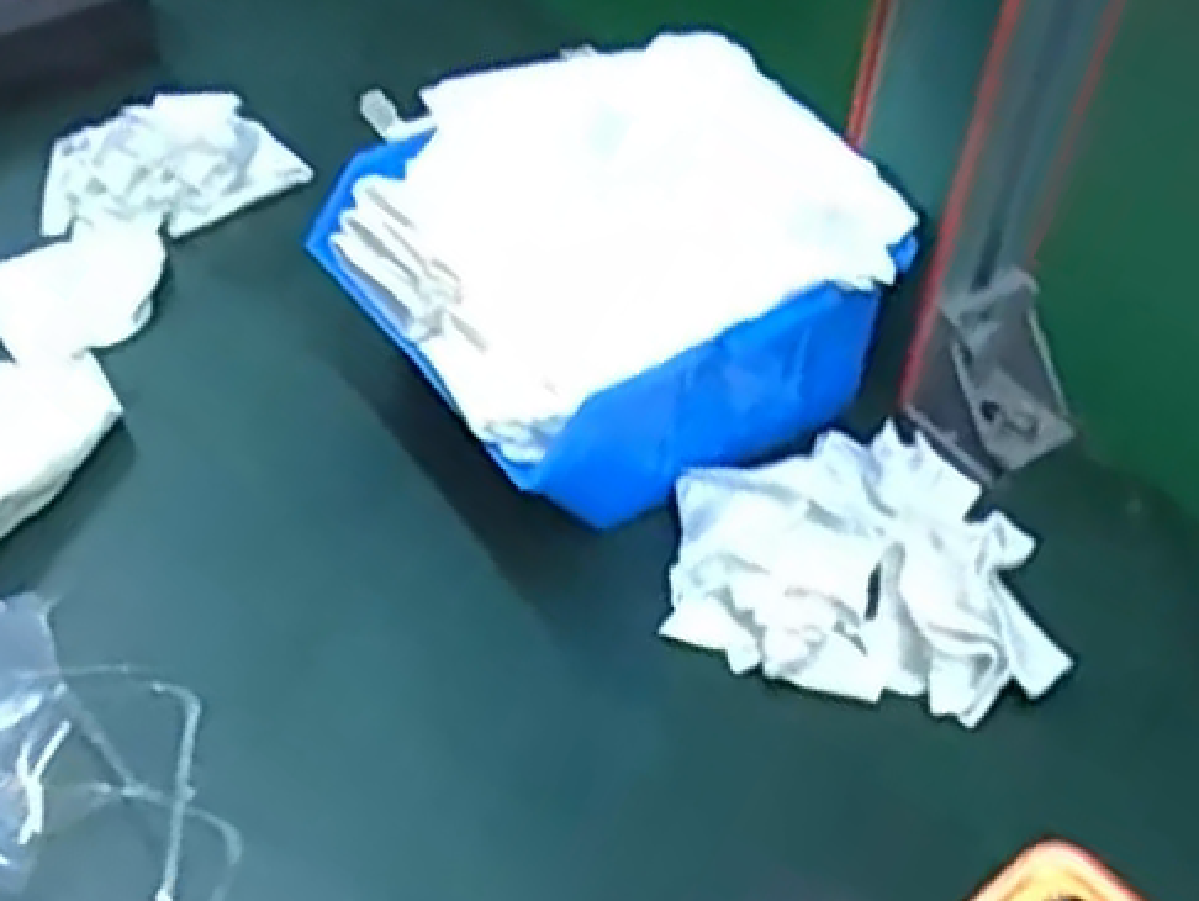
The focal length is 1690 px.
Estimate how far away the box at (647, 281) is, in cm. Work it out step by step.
Endpoints: (476, 73), (799, 441)
Real span ≈ 14.5 cm
Span in pixels = sqrt((799 - 476)^2 + (441 - 73)^2) = 490 px
Distance from the camera = focal length * real span / span in pixels = 1690 * 14.5 / 490 = 50.0 cm
